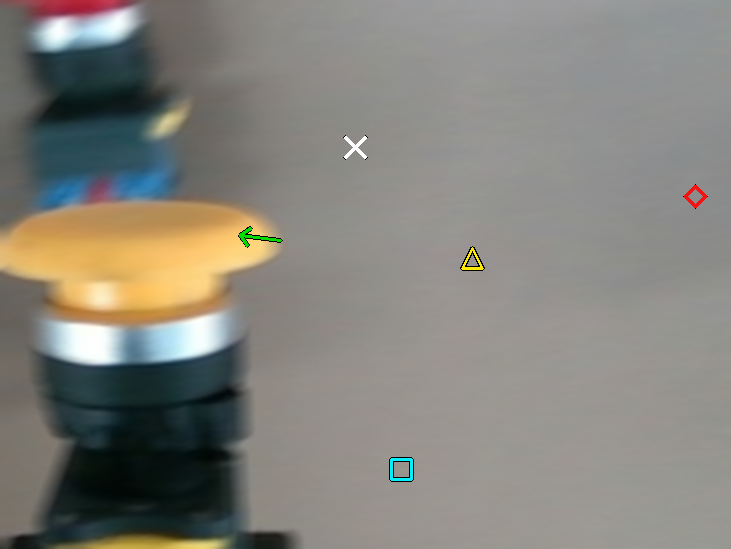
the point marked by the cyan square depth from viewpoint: 324 millimetres
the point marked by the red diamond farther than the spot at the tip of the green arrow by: 157 millimetres
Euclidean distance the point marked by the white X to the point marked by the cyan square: 106 millimetres
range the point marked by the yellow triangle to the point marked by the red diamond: 65 millimetres
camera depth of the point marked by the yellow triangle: 300 millimetres
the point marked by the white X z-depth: 284 millimetres
